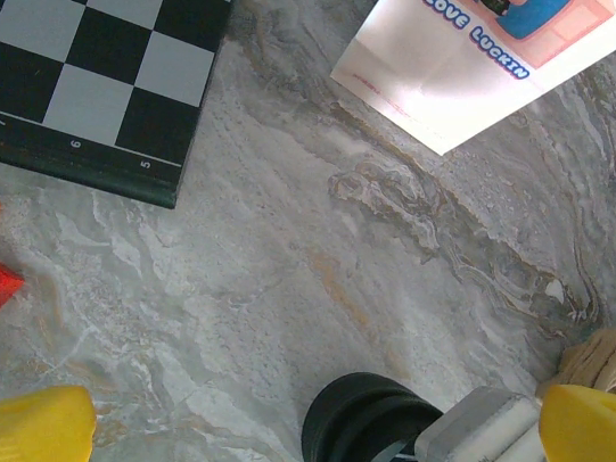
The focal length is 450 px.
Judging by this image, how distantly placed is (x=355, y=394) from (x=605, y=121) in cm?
37.8

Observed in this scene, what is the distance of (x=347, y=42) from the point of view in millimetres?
371

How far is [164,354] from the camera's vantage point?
0.29m

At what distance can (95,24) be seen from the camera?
0.27 meters

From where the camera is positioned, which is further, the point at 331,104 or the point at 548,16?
the point at 331,104

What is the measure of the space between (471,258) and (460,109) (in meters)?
0.12

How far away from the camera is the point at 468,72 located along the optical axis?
0.937 ft

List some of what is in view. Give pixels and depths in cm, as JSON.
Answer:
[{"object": "lid", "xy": [355, 437], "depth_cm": 24.9}]

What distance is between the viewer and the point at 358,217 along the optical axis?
34.7 cm

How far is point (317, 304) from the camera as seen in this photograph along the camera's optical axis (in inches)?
12.83

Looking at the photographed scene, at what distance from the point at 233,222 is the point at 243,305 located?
59mm

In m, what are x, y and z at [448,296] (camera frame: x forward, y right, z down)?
(0.358, 0.113, 0.053)

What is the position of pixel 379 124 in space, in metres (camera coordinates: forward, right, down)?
(0.367, 0.059, -0.087)

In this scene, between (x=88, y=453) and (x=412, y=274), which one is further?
(x=412, y=274)

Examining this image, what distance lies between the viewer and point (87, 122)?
26.2 centimetres

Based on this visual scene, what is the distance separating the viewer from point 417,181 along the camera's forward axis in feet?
1.21

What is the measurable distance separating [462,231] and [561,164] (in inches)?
5.26

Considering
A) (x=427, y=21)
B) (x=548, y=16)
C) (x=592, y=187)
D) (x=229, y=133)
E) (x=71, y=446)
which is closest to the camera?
(x=71, y=446)
